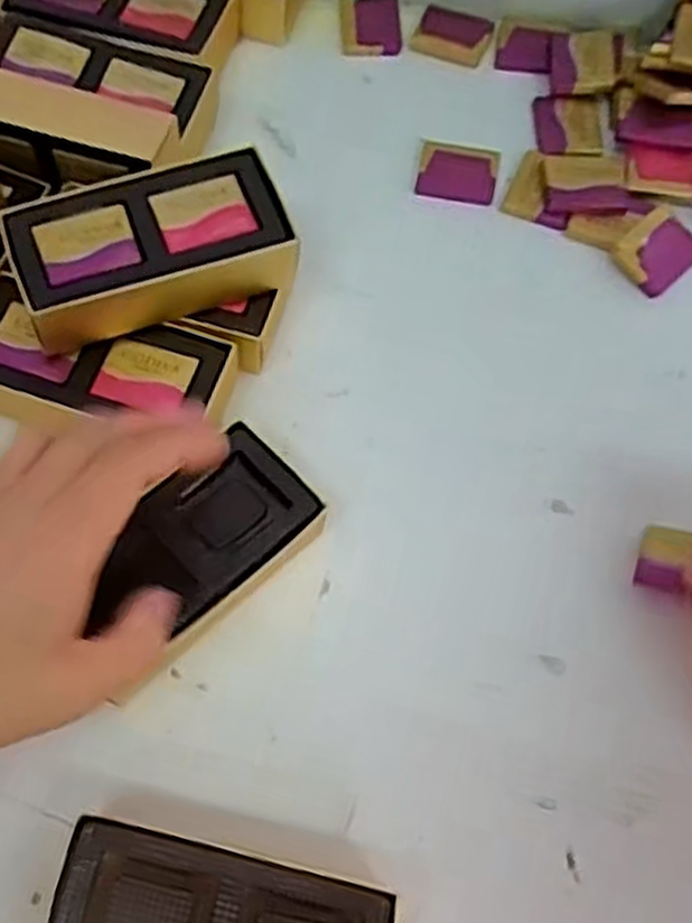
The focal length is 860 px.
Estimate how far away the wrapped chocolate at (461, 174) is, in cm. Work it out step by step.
Edge pixels: (417, 167), (496, 181)
Actual size ≈ 4.1 cm
Size in the image = √((496 - 417)² + (181 - 167)²) = 80 px
Depth = focal length × actual size / size in the image = 860 × 4.1 / 80 = 44.1 cm
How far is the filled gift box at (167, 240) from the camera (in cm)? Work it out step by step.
Edge pixels: (16, 286), (287, 213)
Actual size ≈ 12.0 cm
Size in the image = √((287 - 16)² + (286 - 213)²) = 281 px
Depth = focal length × actual size / size in the image = 860 × 12.0 / 281 = 36.7 cm
